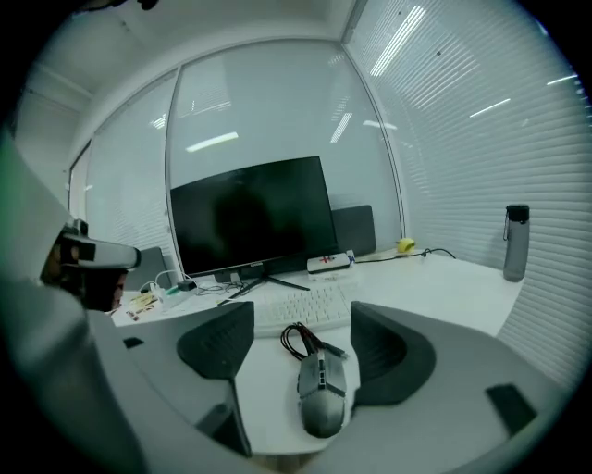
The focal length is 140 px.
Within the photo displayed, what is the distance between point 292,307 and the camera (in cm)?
33.8

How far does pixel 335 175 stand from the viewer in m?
0.65

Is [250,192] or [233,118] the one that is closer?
[250,192]

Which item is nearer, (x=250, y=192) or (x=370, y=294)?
(x=370, y=294)

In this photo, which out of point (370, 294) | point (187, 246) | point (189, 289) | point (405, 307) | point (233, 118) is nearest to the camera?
point (405, 307)

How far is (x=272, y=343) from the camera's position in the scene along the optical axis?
0.829 feet

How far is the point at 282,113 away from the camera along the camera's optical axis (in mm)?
597

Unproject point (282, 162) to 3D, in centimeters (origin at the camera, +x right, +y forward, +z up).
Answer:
(-5.9, 48.4, 27.2)

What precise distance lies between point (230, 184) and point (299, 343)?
526 millimetres

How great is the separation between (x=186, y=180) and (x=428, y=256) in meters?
1.22

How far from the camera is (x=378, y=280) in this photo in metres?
0.42

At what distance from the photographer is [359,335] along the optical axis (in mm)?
71

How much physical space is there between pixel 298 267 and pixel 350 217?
1.091ft

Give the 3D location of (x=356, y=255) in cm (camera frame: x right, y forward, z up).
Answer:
(28.2, 64.9, -9.5)

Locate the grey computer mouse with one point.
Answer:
(321, 392)

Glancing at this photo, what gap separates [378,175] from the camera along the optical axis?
668 millimetres

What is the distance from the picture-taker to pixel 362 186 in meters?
0.67

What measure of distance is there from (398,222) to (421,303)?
57.1 centimetres
